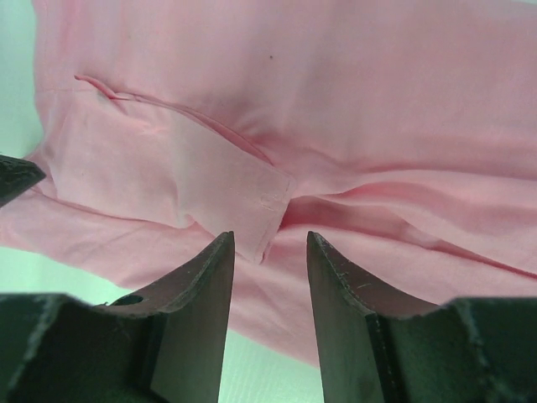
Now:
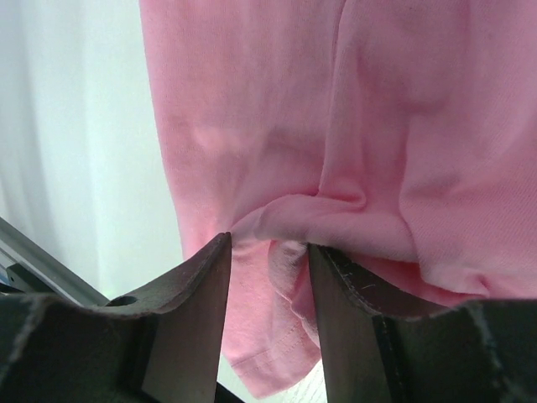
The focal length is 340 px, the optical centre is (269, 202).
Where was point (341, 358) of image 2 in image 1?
on the gripper
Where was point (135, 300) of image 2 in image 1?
on the gripper
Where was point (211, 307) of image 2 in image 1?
on the gripper
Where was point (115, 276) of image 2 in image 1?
out of view
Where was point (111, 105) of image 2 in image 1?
hidden
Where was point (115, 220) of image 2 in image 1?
out of view
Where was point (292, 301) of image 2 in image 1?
out of view
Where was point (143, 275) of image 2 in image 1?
out of view
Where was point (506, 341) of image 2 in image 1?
on the gripper
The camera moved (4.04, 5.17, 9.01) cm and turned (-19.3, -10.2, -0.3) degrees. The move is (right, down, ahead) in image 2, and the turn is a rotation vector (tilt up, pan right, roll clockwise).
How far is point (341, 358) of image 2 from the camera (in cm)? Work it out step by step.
Same point in image 1: it moves with the camera, so can't triangulate
Depth by eye ≈ 8.6 cm
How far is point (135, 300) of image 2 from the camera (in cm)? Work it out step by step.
Same point in image 1: it moves with the camera, so can't triangulate
Depth by eye ≈ 7.9 cm
